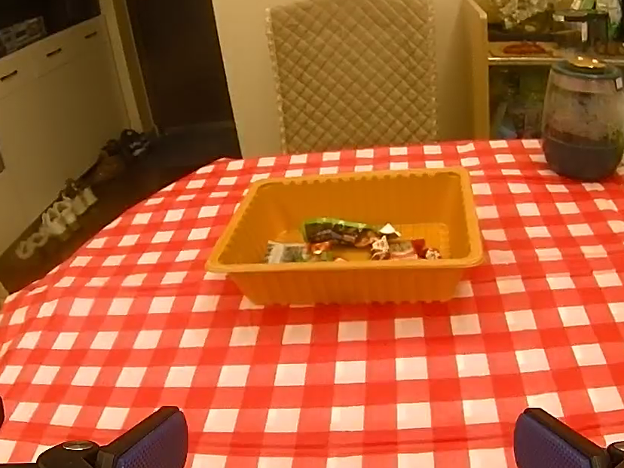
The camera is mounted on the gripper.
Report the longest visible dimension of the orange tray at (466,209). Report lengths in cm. 28.3 centimetres.
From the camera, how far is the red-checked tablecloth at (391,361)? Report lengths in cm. 52.6 centimetres.
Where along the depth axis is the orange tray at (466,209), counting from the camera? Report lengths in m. 0.609 metres.
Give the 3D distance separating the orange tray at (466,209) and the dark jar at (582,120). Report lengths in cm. 27.7 centimetres.
